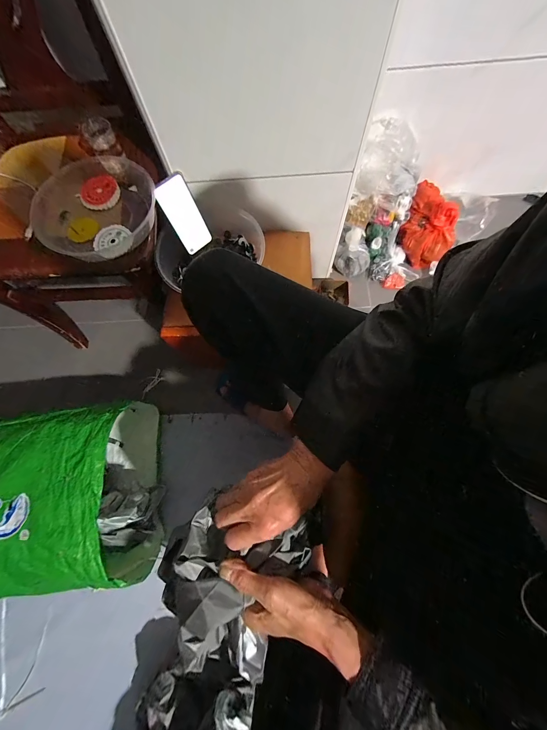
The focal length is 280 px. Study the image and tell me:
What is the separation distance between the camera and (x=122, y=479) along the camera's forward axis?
79.6 centimetres

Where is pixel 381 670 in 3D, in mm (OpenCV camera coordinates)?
(108, 303, 275)

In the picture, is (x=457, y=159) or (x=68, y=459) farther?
(x=457, y=159)

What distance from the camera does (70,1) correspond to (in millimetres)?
474

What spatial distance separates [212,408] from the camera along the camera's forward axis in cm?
87.5

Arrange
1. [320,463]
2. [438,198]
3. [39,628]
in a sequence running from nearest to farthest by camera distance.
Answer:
1. [320,463]
2. [39,628]
3. [438,198]

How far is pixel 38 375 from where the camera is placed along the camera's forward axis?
102.1 centimetres

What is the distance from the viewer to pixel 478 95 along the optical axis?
756 millimetres

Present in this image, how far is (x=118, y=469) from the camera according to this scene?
0.826 metres

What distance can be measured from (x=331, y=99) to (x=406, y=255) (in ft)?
1.769

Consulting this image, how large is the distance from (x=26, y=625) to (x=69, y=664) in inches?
6.03

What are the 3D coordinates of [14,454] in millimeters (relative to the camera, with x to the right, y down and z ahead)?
(-559, 192, 597)

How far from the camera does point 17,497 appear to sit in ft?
1.878

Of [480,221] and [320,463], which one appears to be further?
[480,221]

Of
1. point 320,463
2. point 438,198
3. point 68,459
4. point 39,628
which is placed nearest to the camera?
point 320,463

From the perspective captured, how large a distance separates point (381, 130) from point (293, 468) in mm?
935

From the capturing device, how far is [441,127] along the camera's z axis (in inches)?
33.84

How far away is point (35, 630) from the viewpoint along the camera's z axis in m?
0.735

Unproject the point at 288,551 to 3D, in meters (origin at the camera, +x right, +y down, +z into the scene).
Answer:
(0.020, 0.243, 0.362)

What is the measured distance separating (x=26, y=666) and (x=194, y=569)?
2.733 feet

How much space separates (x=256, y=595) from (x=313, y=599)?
0.065 m

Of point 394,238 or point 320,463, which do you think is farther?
point 394,238

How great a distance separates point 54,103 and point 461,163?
1230mm
